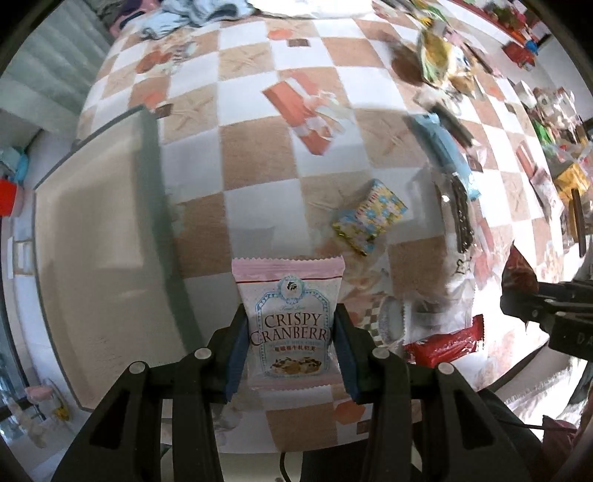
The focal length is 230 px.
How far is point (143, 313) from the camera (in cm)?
16.0
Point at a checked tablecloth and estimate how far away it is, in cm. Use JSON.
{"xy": [259, 162], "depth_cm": 16.6}
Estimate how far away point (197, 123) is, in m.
0.17
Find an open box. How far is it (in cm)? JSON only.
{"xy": [107, 251], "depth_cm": 16.3}
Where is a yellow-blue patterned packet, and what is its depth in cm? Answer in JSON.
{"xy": [371, 215], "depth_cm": 16.4}
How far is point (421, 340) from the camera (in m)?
0.16
